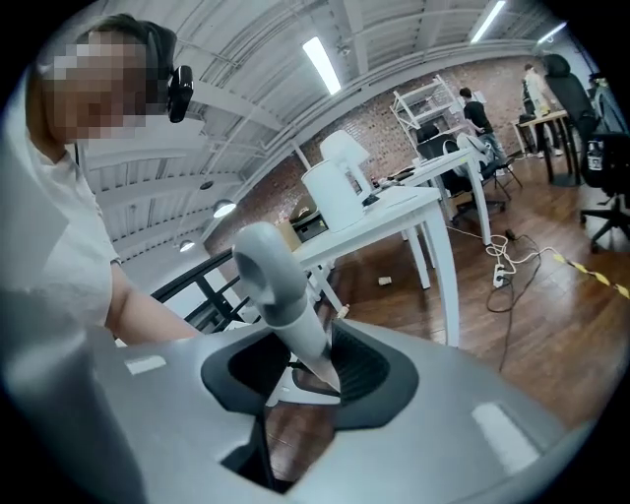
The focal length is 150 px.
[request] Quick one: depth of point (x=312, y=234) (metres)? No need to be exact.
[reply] 0.7 m
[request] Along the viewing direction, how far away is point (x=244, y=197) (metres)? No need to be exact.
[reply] 4.1 m
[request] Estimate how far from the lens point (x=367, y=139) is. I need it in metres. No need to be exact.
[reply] 2.6 m
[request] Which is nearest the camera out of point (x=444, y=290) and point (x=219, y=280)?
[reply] point (x=444, y=290)
